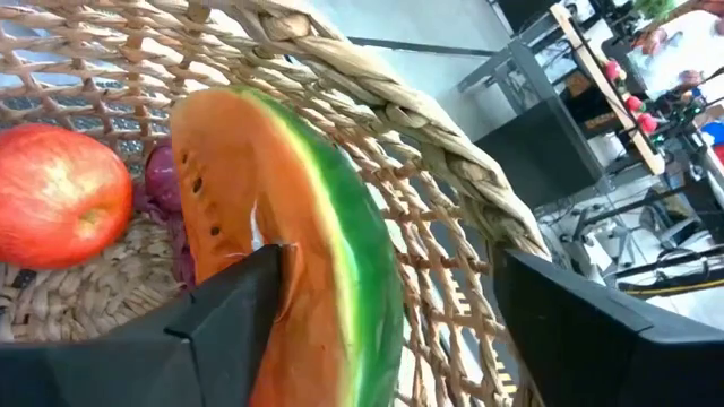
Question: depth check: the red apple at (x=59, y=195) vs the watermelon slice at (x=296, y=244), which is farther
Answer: The red apple

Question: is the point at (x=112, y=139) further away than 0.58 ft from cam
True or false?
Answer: True

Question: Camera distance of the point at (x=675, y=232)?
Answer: 8.8 ft

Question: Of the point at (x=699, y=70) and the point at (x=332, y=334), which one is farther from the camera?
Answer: The point at (x=699, y=70)

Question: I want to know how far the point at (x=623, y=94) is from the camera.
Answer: 7.1 ft

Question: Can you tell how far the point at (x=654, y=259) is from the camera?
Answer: 9.1 ft

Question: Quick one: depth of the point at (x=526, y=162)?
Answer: 7.7 ft

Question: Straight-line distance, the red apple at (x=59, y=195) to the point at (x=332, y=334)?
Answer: 0.5 ft

